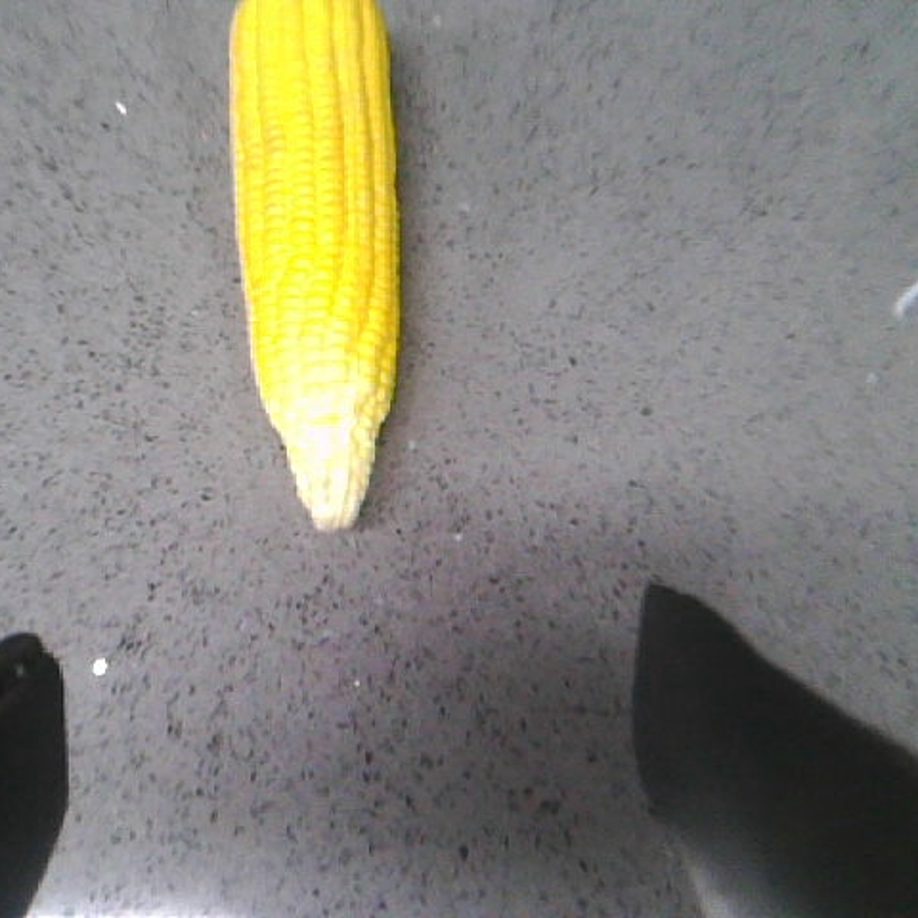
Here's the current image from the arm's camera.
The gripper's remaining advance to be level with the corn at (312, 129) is 18.8 centimetres.
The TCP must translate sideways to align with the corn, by 1.2 centimetres left.
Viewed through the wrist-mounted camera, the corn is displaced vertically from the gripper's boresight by 5.8 centimetres up.
